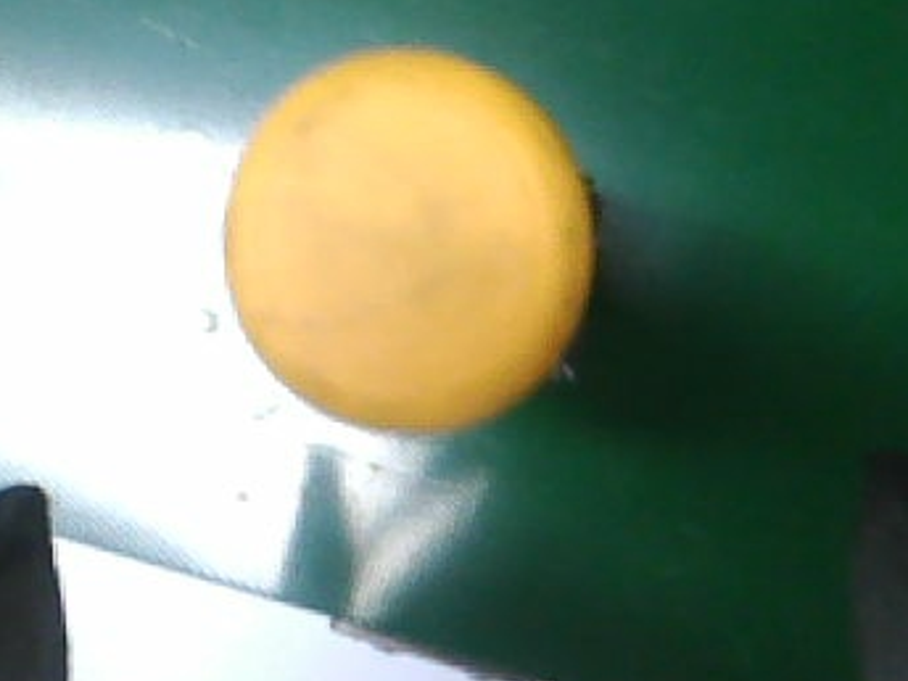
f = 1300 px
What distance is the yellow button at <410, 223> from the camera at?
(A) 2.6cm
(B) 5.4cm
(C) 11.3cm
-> C
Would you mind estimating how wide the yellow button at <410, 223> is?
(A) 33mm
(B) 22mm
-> A
